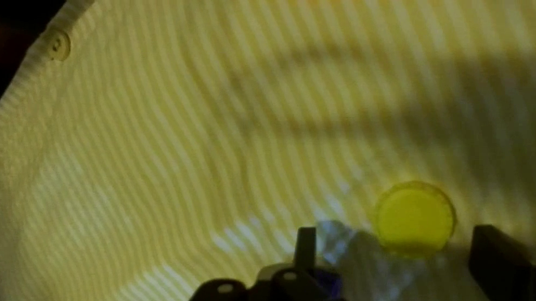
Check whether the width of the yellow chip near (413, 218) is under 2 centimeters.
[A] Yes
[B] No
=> B
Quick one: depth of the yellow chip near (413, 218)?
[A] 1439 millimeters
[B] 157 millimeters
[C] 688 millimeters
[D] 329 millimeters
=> B
